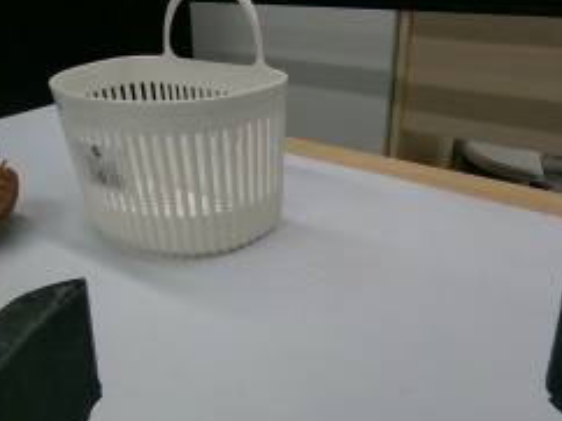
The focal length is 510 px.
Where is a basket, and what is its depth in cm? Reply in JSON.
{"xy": [170, 119], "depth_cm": 27.1}
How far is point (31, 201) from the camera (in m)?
0.41
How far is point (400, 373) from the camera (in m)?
0.23
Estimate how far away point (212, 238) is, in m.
0.32
